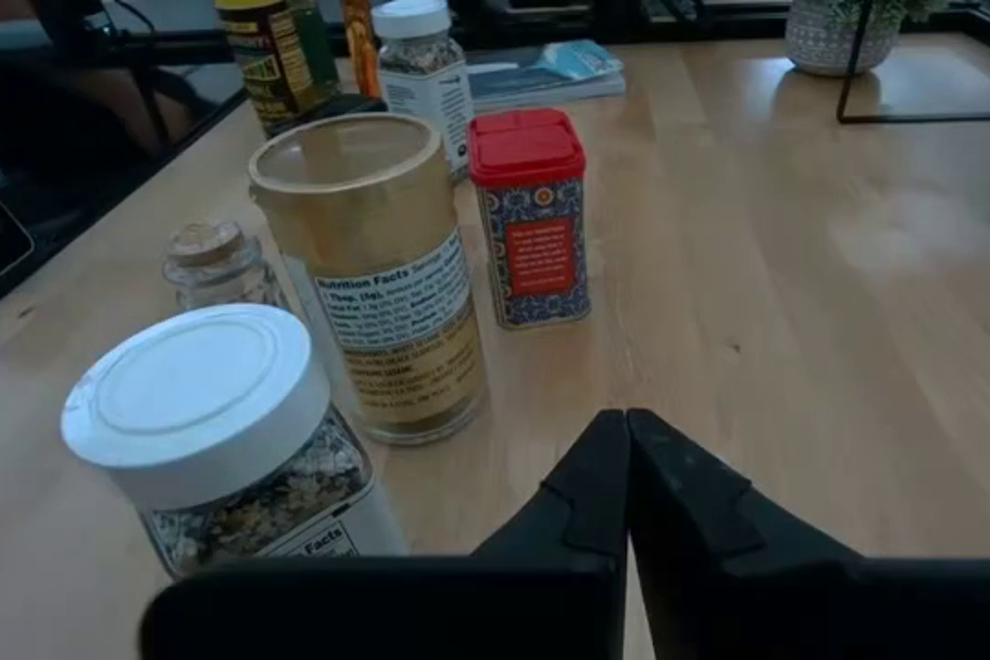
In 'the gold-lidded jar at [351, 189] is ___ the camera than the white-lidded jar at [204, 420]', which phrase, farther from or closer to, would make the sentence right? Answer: farther from
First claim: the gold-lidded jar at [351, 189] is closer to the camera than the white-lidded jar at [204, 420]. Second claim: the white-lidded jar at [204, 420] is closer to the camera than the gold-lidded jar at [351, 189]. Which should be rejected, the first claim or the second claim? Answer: the first claim
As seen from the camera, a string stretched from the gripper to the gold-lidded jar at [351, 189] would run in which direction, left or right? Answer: left
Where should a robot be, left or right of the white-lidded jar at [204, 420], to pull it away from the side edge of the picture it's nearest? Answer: right
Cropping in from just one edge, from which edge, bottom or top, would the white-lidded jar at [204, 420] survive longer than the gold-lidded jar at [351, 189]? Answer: top
